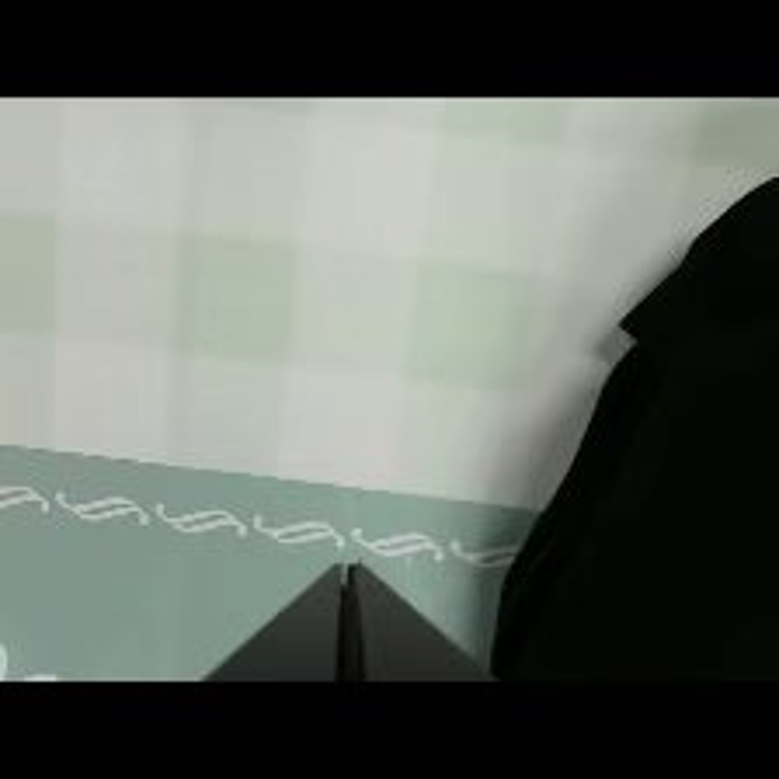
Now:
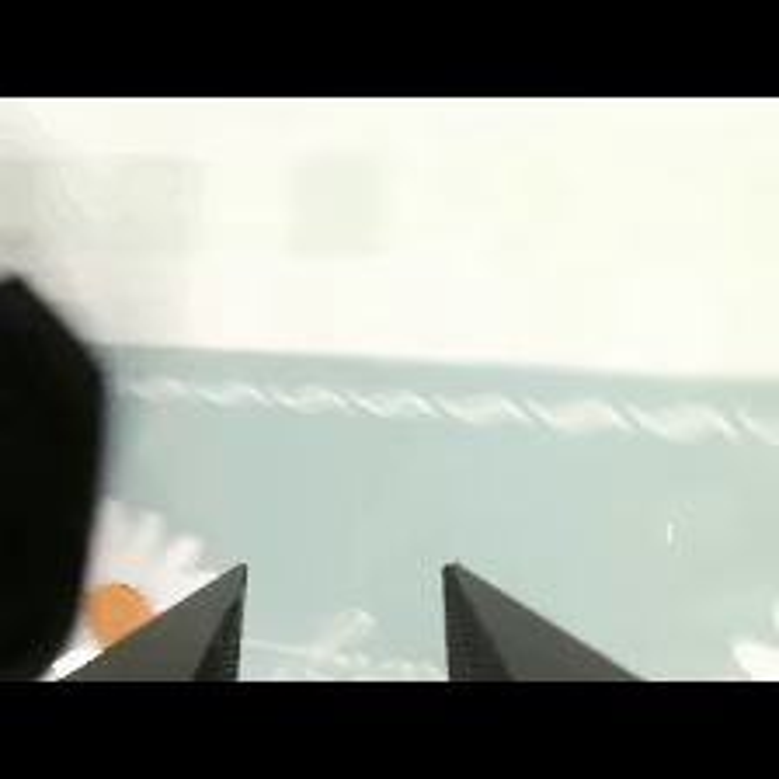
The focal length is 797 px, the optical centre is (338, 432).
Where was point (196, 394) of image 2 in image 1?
[47, 511]
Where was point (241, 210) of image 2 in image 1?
[119, 307]
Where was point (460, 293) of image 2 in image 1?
[366, 420]
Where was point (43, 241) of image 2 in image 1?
out of view
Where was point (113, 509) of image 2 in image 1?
out of view
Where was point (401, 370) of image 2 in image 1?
[297, 496]
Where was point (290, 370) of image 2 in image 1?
[168, 489]
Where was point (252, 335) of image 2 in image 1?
[123, 448]
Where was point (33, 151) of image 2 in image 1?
out of view
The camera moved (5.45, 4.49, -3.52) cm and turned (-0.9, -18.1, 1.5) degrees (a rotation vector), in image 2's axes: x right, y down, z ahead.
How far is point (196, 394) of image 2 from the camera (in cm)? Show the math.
In image 1: (47, 511)
Lens distortion: small
Without the rotation = (47, 511) rotated by (0.9, 18.1, -1.5) degrees = (313, 498)
Parallax in x = 313 - 196 = 117 px
Pixels from centre = 313 - 338 = -25 px
Depth = (focal length · move right - pixels from centre · move ahead) / parallax = (797 · 5.45 - (-25) · (-3.52)) / 117 = (4343.65 - 88) / 117 = 4255.65 / 117 = 36.4 cm
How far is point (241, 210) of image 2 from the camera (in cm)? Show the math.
In image 1: (119, 307)
Lens distortion: small
Without the rotation = (119, 307) rotated by (0.9, 18.1, -1.5) degrees = (373, 301)
Parallax in x = 373 - 241 = 132 px
Pixels from centre = 373 - 338 = 35 px
Depth = (focal length · move right - pixels from centre · move ahead) / parallax = (797 · 5.45 - 35 · (-3.52)) / 132 = (4343.65 - (-123.2)) / 132 = 4466.85 / 132 = 33.8 cm
